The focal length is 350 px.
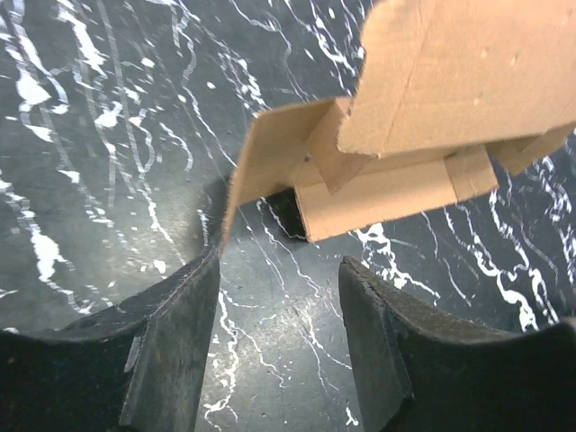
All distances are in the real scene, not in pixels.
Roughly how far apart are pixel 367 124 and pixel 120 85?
0.192 m

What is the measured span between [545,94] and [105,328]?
28.0 centimetres

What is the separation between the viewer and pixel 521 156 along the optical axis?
0.306 metres

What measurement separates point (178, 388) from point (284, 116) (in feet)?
0.497

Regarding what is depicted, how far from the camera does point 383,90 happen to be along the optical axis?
0.494 feet

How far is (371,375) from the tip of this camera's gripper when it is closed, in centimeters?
6.4

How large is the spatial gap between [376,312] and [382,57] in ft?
0.331

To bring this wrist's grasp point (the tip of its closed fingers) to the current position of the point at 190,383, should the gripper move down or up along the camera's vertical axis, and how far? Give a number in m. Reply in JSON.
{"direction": "down", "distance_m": 0.031}

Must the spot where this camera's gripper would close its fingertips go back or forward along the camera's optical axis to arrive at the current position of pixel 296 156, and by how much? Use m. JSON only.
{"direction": "forward", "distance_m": 0.095}

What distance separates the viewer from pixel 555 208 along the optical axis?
0.414 metres

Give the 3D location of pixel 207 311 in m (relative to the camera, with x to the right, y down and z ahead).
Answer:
(-0.027, 0.034, 0.128)

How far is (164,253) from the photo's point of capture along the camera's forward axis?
243 mm

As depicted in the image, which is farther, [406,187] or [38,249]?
[406,187]

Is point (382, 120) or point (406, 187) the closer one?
point (382, 120)

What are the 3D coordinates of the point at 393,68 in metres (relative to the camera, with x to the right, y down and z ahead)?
(0.047, -0.063, 0.147)

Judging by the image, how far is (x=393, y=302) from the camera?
0.091 meters

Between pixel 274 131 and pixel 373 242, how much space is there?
150 mm

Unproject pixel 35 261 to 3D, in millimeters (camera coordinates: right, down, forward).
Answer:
(-151, 27, 215)

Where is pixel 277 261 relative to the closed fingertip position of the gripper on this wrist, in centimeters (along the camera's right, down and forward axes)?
(-0.1, 1.4, 12.3)

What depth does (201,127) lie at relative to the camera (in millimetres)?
271

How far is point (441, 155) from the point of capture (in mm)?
348

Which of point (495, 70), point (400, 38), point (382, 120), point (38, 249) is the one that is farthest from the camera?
point (38, 249)

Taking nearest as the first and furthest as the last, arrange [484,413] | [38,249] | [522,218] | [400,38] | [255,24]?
[484,413], [400,38], [38,249], [255,24], [522,218]

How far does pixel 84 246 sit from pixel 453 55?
0.238 meters

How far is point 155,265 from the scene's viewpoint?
240 mm

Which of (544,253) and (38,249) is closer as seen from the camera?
(38,249)

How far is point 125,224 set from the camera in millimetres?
238
